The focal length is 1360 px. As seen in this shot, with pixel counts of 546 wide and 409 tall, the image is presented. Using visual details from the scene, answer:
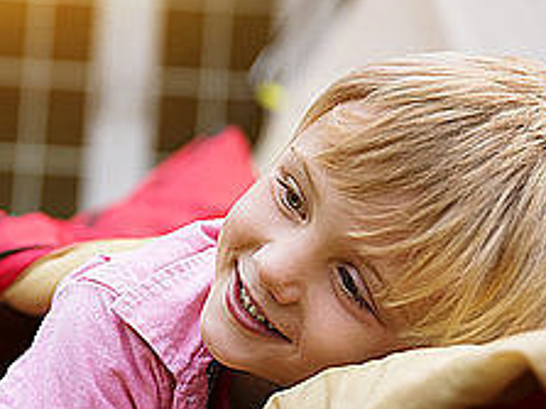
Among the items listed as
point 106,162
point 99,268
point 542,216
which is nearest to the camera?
point 542,216

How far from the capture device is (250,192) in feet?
3.08

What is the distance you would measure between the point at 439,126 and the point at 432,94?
29mm

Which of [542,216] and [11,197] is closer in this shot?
[542,216]

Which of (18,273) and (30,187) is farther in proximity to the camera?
(30,187)

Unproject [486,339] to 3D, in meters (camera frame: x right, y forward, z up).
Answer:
(0.14, 0.89, -0.09)

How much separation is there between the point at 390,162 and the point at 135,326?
0.24m

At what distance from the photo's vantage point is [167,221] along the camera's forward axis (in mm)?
1559

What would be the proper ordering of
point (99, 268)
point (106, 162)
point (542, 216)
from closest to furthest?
point (542, 216)
point (99, 268)
point (106, 162)

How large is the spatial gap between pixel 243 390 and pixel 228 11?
4722mm

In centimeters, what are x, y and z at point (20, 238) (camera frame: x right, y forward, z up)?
(-23, 125, -3)

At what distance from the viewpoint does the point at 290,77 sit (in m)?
4.48

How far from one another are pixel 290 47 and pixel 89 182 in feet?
3.48

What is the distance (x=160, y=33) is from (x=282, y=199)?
15.8 ft

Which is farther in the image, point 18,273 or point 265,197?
point 18,273

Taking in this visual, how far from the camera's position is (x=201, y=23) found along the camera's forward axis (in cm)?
567

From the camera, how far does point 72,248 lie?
1.15 m

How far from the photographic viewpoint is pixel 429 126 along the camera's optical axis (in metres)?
0.88

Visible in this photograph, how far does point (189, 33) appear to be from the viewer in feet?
18.6

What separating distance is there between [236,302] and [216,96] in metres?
4.76

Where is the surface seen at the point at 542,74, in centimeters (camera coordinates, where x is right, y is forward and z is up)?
(19, 96, 9)

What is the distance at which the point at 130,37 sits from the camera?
18.4 ft

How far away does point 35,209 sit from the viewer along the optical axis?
5.51 meters
